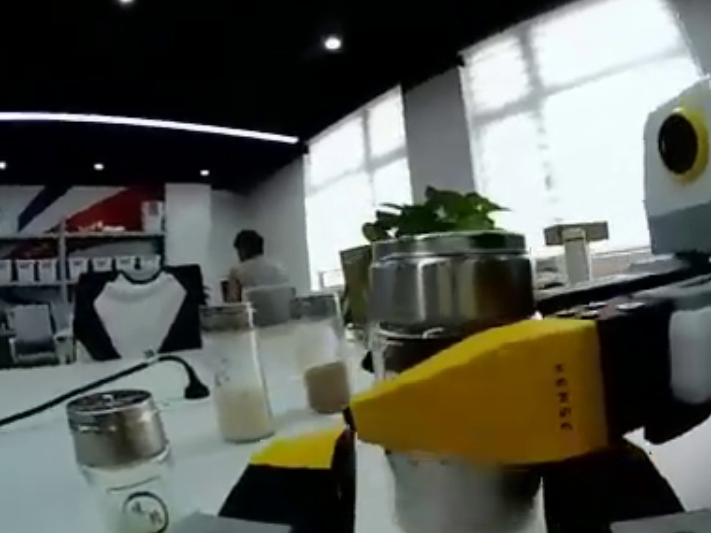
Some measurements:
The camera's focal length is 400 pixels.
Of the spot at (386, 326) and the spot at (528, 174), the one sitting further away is the spot at (528, 174).
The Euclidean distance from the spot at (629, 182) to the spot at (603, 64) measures 0.82m.
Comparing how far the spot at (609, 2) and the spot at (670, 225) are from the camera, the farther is the spot at (609, 2).
